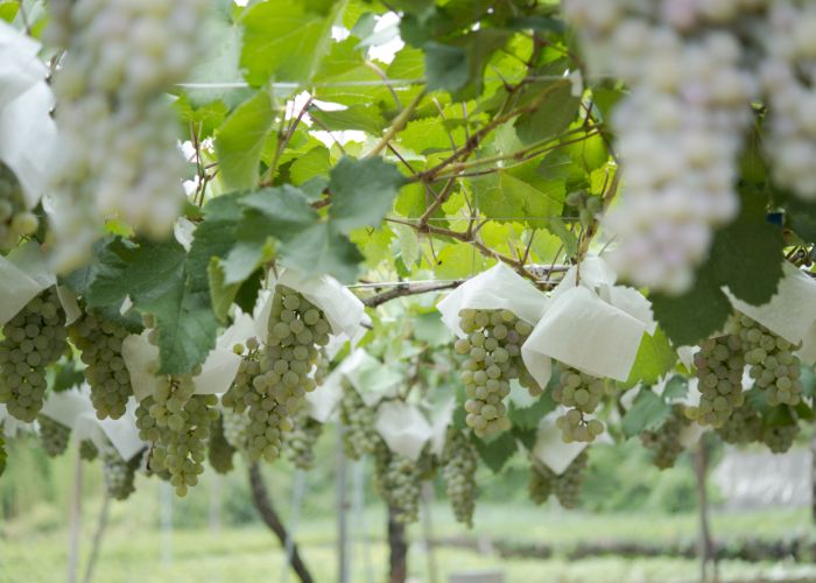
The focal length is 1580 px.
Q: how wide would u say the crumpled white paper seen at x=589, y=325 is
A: 0.6 feet
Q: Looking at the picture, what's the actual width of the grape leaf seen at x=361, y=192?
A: 0.3 feet
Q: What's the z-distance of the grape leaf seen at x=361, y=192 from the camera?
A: 5.9 feet
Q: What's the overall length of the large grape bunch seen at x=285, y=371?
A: 0.8 feet
